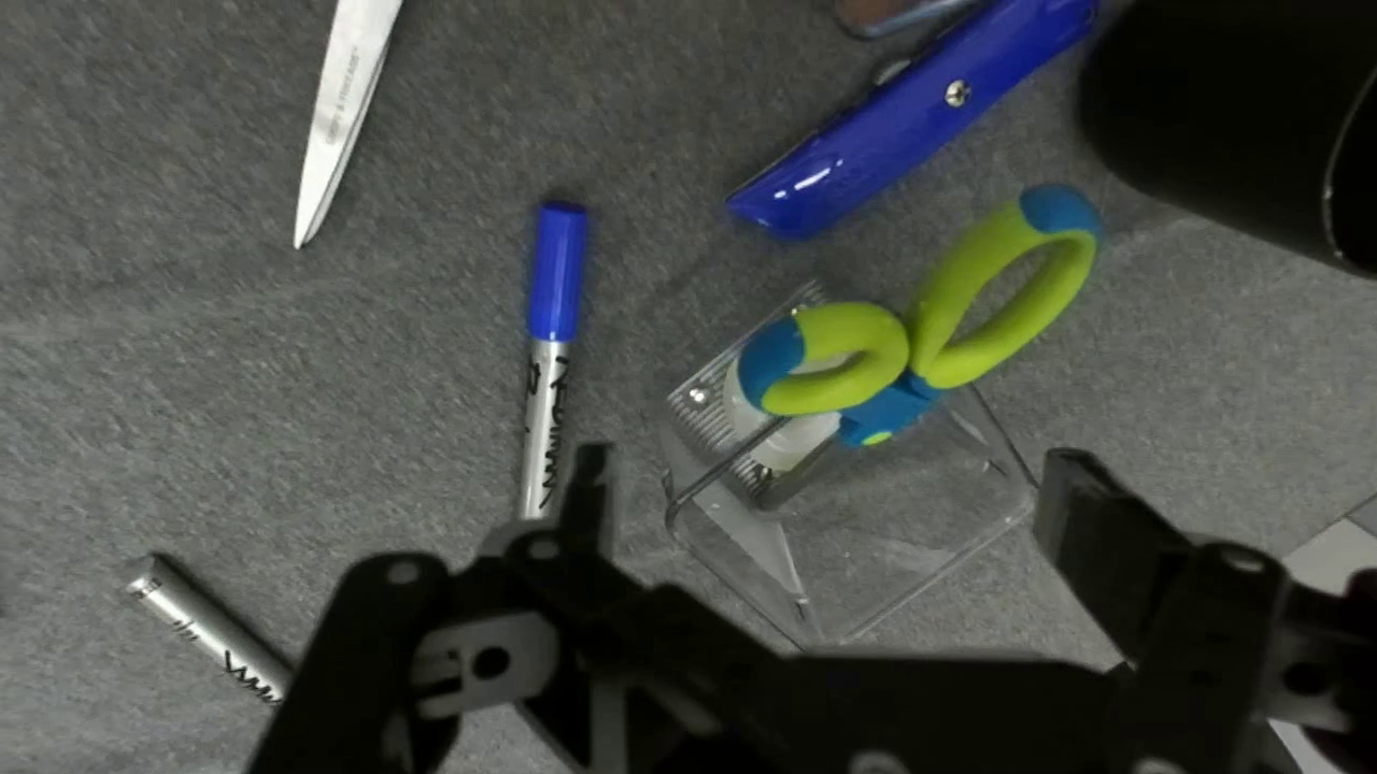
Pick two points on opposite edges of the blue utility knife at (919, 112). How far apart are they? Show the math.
Real size ≈ 3.0 cm
Edge pixels: (892, 78), (945, 145)
Apparent size = √((945 − 892)² + (145 − 78)²) = 85 px
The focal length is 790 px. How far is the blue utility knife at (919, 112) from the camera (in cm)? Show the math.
Depth = focal length × real size / apparent size = 790 × 3.0 / 85 = 27.9 cm
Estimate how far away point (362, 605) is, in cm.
9.9
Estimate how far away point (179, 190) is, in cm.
23.5
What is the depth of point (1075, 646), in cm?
47.0
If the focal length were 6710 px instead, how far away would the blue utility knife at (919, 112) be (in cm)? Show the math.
Depth = focal length × real size / apparent size = 6710 × 3.0 / 85 = 236.8 cm
